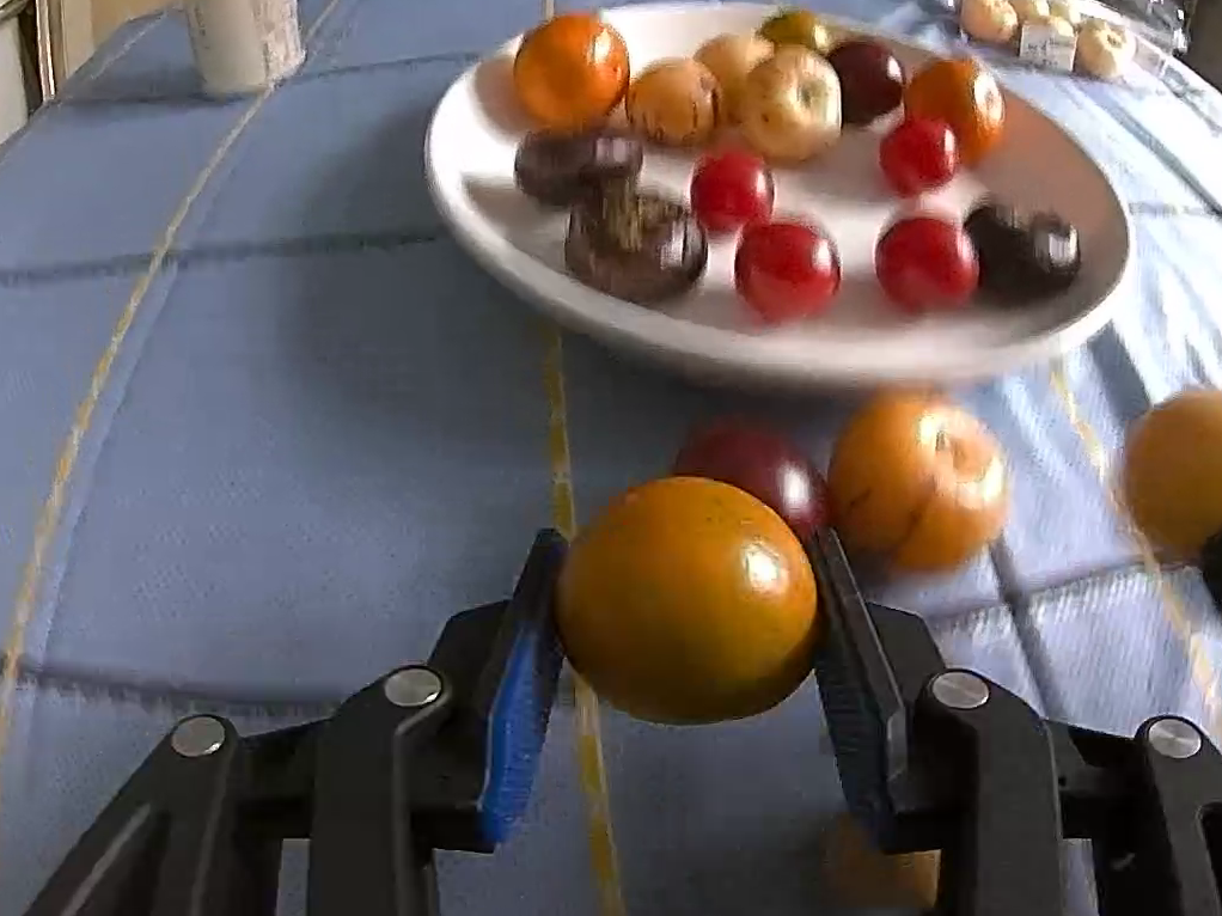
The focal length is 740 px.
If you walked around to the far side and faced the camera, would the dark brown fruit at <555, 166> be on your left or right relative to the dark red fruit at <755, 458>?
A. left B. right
B. right
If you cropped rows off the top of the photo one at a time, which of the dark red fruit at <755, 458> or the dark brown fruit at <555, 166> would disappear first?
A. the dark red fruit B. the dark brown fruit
B. the dark brown fruit
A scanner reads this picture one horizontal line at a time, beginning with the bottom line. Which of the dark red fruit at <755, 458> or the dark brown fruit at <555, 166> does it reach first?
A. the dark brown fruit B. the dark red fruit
B. the dark red fruit
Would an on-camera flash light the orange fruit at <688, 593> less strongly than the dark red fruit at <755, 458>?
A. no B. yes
A. no
